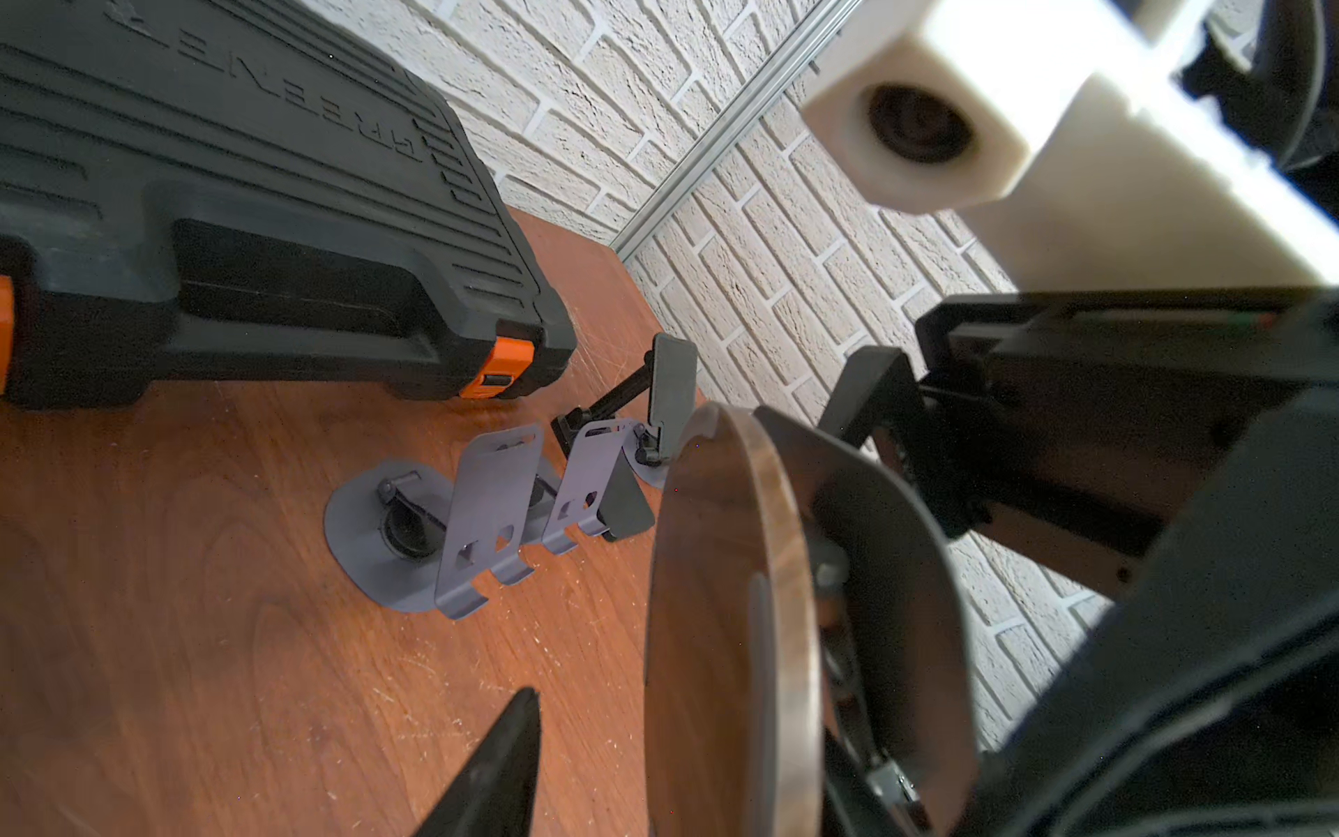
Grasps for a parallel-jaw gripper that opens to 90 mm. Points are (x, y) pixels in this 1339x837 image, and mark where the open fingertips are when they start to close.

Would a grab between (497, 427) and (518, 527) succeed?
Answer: Yes

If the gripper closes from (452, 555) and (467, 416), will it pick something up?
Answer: Yes

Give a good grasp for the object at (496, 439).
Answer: [[464, 438], [536, 517]]

